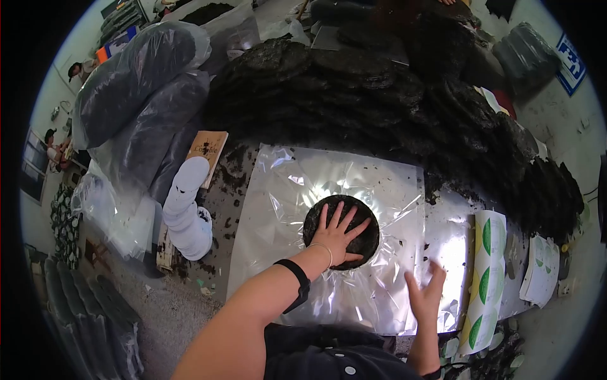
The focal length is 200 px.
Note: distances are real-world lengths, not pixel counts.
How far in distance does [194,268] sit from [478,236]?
92.0 centimetres

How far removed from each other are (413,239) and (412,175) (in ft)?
0.654

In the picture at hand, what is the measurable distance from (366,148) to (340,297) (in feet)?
1.446

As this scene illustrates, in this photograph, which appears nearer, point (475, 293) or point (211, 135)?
point (475, 293)

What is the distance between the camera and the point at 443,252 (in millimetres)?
499

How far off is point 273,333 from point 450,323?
0.548m

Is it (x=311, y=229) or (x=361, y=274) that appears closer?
(x=361, y=274)

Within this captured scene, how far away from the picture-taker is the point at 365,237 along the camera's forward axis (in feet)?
1.521

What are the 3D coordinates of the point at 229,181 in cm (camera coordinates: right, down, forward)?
(-27.0, -5.3, 55.5)

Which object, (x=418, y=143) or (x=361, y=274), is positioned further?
(x=418, y=143)

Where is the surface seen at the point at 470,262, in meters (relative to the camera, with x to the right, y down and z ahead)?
(0.515, 0.213, 0.484)

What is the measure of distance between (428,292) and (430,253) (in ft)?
0.750

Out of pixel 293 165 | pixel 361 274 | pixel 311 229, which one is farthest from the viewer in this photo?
pixel 293 165

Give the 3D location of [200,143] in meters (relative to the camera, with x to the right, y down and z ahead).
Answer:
(-0.414, -0.198, 0.579)

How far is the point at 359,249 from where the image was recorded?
46.0 cm

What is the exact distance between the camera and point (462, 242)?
1.669 feet

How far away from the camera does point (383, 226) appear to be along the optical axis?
1.567 ft

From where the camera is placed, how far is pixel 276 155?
561 millimetres

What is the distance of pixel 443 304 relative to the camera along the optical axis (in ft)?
1.469

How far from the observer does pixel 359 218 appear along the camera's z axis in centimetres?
47.9

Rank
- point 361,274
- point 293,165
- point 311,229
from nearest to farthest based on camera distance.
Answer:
point 361,274 < point 311,229 < point 293,165

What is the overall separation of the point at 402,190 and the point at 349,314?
0.373m

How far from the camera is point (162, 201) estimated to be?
0.482 m
